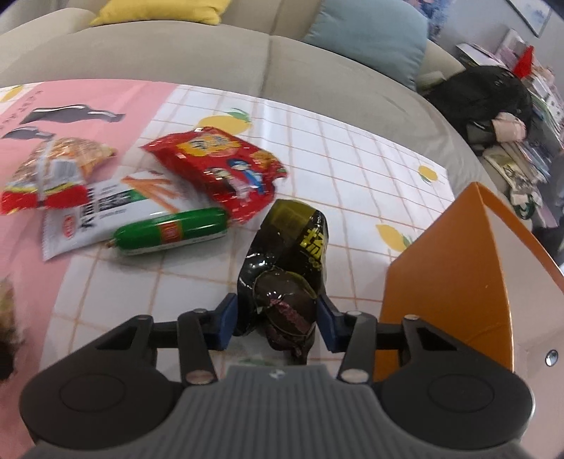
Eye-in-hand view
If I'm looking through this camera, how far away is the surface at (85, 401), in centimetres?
4.0
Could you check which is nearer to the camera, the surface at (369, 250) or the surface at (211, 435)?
surface at (211, 435)
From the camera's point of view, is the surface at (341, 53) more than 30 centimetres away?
Yes
